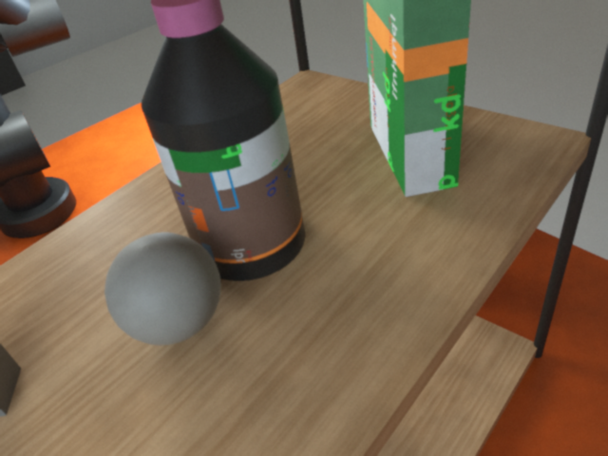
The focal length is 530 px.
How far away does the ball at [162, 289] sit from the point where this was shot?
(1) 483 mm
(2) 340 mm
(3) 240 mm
3
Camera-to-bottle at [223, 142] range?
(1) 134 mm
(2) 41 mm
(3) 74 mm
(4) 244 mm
4
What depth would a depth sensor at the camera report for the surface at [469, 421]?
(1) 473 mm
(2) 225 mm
1
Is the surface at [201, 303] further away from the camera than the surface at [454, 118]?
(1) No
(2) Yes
1
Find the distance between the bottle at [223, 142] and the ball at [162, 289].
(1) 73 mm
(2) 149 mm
1
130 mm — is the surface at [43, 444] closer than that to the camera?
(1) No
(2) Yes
1
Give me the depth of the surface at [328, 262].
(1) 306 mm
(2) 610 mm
1
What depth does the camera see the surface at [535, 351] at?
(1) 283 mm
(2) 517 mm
2
